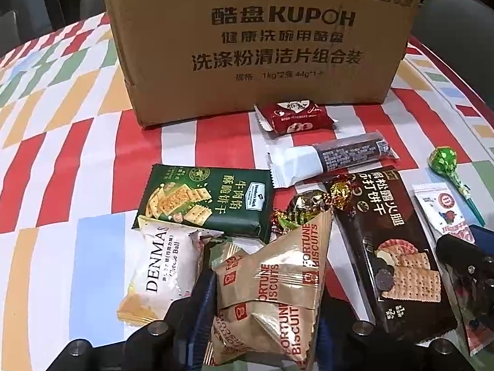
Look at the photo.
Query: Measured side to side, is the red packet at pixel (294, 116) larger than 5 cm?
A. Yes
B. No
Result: B. No
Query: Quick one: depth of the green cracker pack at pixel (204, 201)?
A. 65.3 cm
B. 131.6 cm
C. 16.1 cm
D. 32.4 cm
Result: C. 16.1 cm
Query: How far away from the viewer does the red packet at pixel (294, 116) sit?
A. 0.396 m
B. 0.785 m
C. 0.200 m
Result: C. 0.200 m
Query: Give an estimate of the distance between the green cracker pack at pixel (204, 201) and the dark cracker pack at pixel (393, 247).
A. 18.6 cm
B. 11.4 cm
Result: B. 11.4 cm
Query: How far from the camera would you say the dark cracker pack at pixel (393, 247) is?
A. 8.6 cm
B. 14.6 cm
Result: B. 14.6 cm
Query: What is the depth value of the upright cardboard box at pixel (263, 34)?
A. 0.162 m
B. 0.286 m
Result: A. 0.162 m
